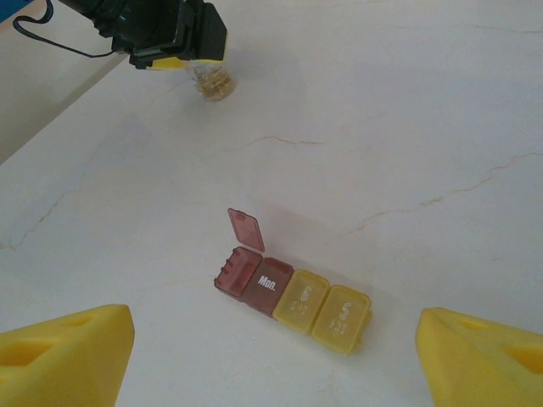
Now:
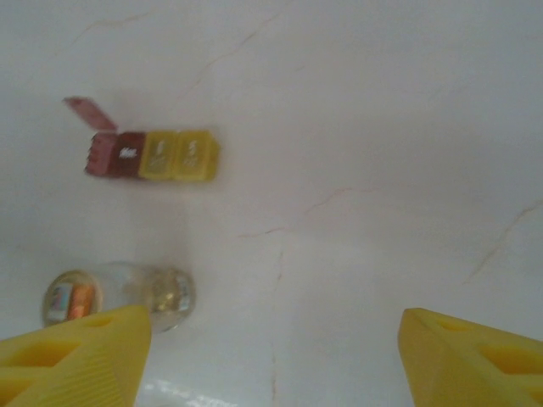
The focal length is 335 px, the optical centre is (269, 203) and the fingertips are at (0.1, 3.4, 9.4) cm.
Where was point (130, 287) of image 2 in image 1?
out of view
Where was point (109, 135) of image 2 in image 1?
[252, 253]
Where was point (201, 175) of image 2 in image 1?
[347, 350]
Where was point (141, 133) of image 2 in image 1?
[288, 266]
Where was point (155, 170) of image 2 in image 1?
[292, 317]
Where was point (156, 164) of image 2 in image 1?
[295, 311]
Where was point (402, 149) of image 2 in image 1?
out of view
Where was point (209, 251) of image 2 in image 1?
out of view
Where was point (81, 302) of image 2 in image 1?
out of view
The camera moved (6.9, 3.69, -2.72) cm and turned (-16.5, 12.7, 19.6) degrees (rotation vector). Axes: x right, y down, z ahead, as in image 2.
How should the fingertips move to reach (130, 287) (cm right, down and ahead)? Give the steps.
Match in image 1: out of view, so can't triangulate
Estimated depth ~ 19.5 cm
Right of the camera ~ -8.2 cm
Down from the camera ~ 5.0 cm
From the fingertips = (right, down, depth) - fingertips = (-8.2, 5.0, 19.5) - (0.1, 3.4, 9.4) = (-8.3, 1.6, 10.1) cm
Between the fingers? no
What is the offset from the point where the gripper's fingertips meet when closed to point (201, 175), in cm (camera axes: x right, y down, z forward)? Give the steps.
Match in image 1: (347, 350)
Lens distortion: small
Without the rotation = (347, 350) rotated by (16.5, -12.7, -19.6) degrees = (294, 225)
Parallax in x = 294 - 201 = 93 px
Pixels from centre = 294 - 269 = 25 px
Depth = (focal length * move right - pixels from centre * move ahead) / parallax = (335 * 6.9 - 25 * (-2.72)) / 93 = (2311.5 - (-68)) / 93 = 2379.5 / 93 = 25.6 cm
Right of the camera = (x - centre x) * depth / focal length = (201 - 269) * 25.6 / 335 = -5.2 cm
Down from the camera = (y - centre y) * depth / focal length = (175 - 203) * 25.6 / 335 = -2.1 cm
From the fingertips = (right, down, depth) - fingertips = (-5.2, -2.1, 25.6) - (0.1, 3.4, 9.4) = (-5.3, -5.5, 16.2) cm
Between the fingers? no
